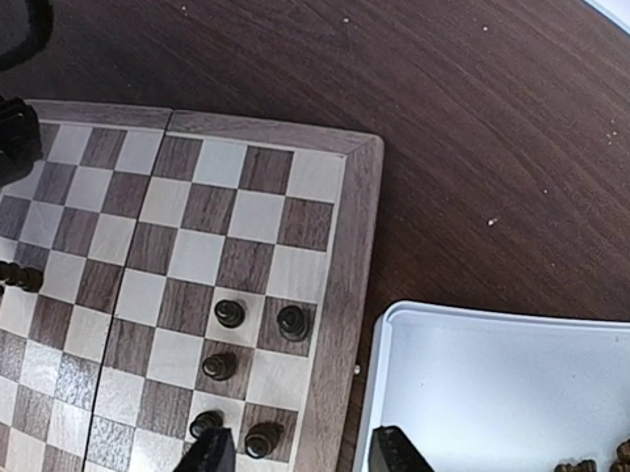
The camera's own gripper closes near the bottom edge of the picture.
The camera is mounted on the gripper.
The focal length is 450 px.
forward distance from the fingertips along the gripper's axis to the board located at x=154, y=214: 181 millimeters
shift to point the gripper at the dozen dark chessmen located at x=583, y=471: 180 millimeters right, then 149 millimeters down
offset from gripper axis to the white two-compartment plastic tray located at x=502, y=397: 125 millimeters right, then 117 millimeters down
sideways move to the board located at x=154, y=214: 91 millimeters left
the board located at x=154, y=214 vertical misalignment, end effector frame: 23 millimeters down
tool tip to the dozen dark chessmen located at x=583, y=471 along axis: 63 millimeters
